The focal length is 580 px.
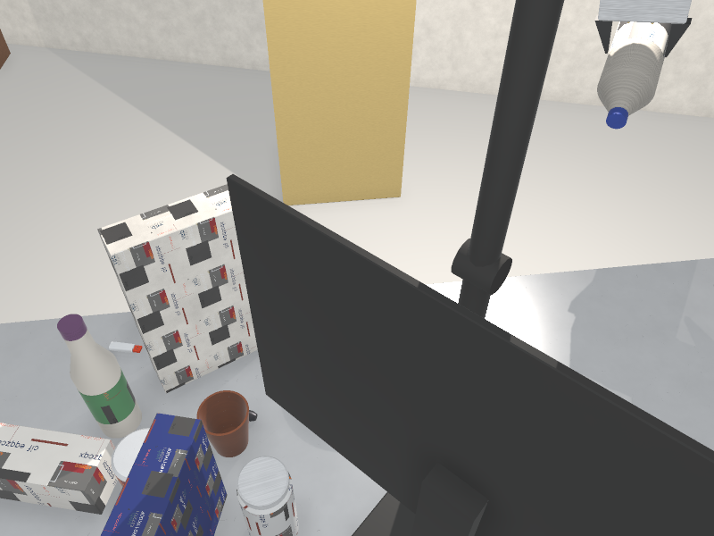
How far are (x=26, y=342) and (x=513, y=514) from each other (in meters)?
0.85

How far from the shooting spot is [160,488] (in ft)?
1.97

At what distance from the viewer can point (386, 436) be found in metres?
0.58

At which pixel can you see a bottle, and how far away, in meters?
(632, 69), 0.905 meters

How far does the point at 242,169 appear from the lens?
2621mm

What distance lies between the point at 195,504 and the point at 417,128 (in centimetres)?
246.5

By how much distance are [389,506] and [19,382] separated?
2.026 feet

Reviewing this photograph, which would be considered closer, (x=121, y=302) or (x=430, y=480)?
(x=430, y=480)

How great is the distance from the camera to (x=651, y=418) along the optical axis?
0.34m

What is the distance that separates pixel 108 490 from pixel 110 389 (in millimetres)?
139

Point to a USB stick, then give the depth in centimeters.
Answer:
(125, 347), 96.3 centimeters

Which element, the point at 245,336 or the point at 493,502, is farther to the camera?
the point at 245,336

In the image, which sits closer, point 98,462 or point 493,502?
point 493,502

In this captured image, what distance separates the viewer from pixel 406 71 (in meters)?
2.08

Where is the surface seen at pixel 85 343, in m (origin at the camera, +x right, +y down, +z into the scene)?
(-0.344, 0.095, 0.731)

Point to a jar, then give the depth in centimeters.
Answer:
(267, 498), 64.7 centimeters

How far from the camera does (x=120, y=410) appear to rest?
820 millimetres

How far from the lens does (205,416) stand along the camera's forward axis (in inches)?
32.16

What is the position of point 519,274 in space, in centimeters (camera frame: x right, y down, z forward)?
(61.0, 2.5, 216.4)

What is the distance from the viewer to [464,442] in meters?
0.49
